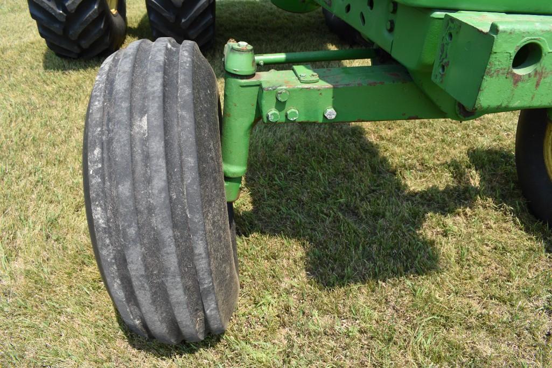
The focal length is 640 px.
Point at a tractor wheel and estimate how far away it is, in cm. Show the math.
Location: (160, 193)
Edge pixels: (142, 40), (175, 341)
Apparent span = √((175 − 142)² + (341 − 40)²) = 303 px
Physical span ≈ 78.0 cm
Depth = focal length × physical span / apparent span = 640 × 78.0 / 303 = 164.8 cm
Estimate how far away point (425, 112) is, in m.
1.918
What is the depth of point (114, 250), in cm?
164.7
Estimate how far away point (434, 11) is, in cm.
159.1
